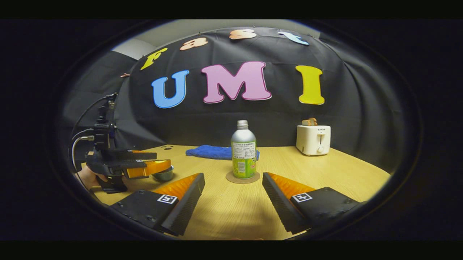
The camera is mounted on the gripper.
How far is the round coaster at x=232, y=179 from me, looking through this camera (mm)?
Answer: 289 millimeters
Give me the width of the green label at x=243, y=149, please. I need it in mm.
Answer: 59 millimeters
